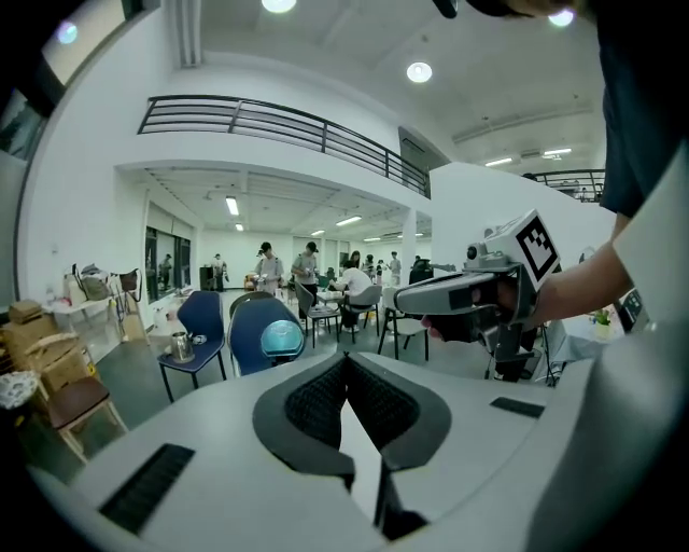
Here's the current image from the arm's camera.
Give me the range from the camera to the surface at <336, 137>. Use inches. ~110.3 inches
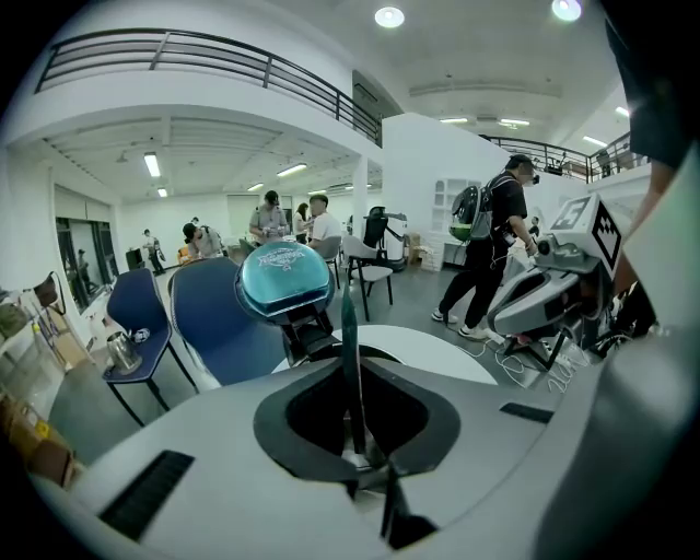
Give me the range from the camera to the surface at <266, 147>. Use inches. ~113.0 inches
